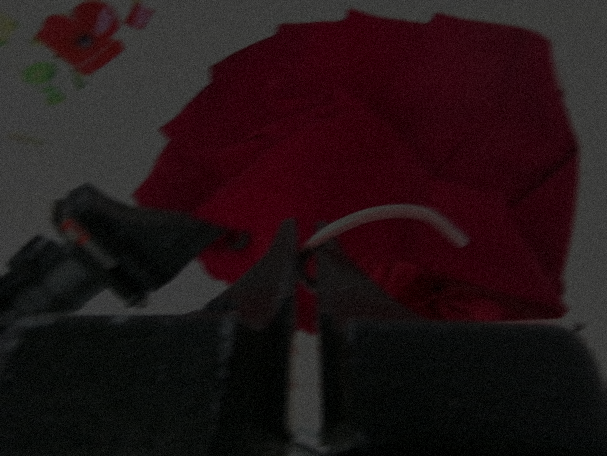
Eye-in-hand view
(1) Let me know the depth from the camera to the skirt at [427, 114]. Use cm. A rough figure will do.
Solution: 36
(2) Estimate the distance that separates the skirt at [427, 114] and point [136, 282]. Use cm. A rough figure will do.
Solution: 31
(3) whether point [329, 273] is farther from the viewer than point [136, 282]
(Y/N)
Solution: N
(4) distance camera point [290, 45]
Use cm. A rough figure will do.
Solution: 44
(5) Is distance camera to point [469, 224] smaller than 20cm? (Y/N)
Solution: N
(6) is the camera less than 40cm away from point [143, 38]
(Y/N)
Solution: N
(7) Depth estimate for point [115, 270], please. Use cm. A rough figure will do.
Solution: 29
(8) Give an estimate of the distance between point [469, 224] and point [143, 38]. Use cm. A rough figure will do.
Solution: 58
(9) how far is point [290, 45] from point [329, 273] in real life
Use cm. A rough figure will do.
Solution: 41
